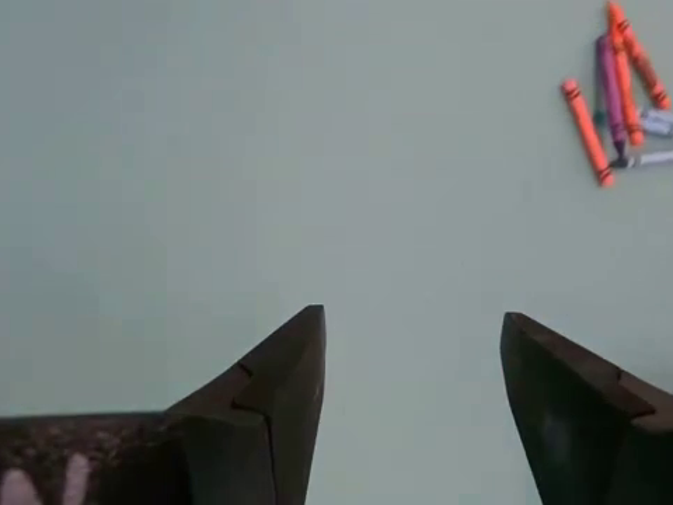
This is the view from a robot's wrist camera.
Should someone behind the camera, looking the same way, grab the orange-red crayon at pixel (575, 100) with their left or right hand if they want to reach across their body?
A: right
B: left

B

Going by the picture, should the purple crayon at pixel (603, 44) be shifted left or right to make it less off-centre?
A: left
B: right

A

